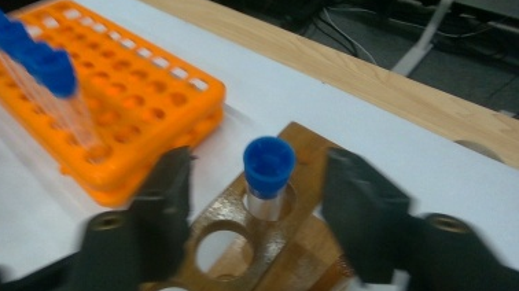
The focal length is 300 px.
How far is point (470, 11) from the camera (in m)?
1.582
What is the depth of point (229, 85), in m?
0.307
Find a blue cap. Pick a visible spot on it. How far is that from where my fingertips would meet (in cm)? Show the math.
Where the fingertips would meet: at (250, 172), depth ≈ 11.2 cm
Blue cap: at (269, 154), depth ≈ 9.6 cm
Forward = object depth - fingertip depth = 9.6 - 11.2 = -1.6 cm
Right of the fingertips ≈ 0.5 cm
Down from the fingertips ≈ -0.7 cm
Distance = sqrt(forward^2 + right^2 + down^2) = sqrt((-1.6)^2 + 0.5^2 + (-0.7)^2) = 1.8 cm
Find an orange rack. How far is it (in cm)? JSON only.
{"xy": [154, 99], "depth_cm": 22.2}
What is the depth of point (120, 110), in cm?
21.5
